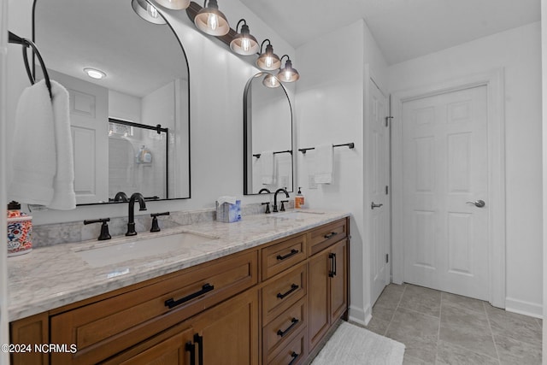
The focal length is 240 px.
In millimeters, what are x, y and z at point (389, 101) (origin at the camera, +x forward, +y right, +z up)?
(2812, 1360, 953)

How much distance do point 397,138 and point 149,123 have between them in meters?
2.57

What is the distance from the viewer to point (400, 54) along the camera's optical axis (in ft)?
8.53

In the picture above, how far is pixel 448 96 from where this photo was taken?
252 centimetres

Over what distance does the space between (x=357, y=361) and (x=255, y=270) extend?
1.09 meters

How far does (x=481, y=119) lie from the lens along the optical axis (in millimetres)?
2342

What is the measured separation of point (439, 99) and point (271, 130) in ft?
6.22

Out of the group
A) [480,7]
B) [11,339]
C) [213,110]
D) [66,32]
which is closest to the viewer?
[11,339]

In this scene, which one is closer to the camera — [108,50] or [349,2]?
[108,50]

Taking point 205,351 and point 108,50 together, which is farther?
point 108,50

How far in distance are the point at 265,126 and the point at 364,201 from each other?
106 cm

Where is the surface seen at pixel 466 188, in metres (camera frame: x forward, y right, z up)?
(2.43, 1.95, -0.06)

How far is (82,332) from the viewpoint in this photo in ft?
1.88

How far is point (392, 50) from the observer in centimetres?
253

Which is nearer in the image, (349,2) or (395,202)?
(349,2)

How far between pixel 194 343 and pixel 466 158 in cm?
285

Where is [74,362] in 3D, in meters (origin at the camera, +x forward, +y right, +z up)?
(0.55, -0.46, -0.42)

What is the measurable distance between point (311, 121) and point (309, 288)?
1.53 m

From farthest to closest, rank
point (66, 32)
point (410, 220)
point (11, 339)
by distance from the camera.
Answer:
point (410, 220) > point (66, 32) > point (11, 339)

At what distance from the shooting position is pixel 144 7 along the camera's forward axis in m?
1.28

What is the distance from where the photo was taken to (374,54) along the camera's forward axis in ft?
7.68

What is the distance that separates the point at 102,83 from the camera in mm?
1134

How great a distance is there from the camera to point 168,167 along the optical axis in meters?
1.38
